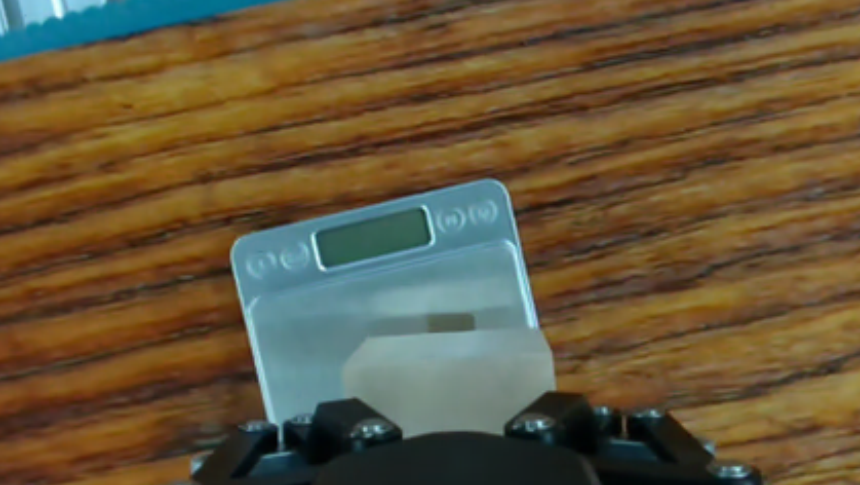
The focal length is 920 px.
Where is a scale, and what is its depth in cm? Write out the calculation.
Pixel: (403, 266)
Opposite edges: (249, 331), (525, 267)
Size in the image = √((525 - 249)² + (331 - 267)²) = 283 px
Actual size ≈ 10.5 cm
Distance from the camera = focal length × actual size / size in the image = 920 × 10.5 / 283 = 34.1 cm
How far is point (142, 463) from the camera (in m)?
0.354
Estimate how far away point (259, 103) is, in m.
0.353
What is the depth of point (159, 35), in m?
0.351
